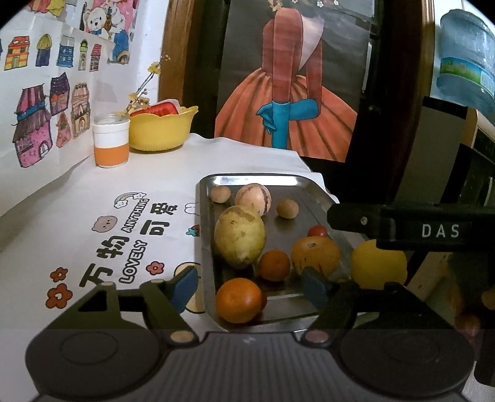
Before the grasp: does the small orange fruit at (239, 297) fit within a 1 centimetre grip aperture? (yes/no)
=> no
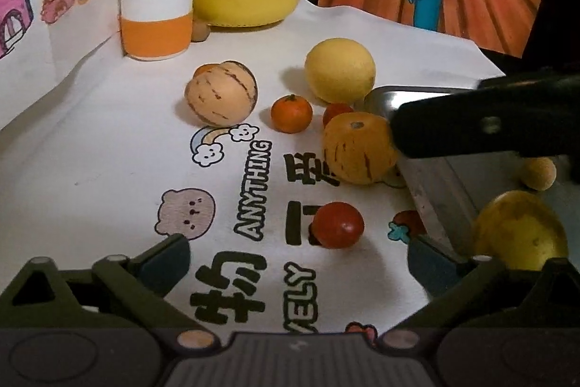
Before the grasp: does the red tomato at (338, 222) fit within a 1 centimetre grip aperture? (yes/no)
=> no
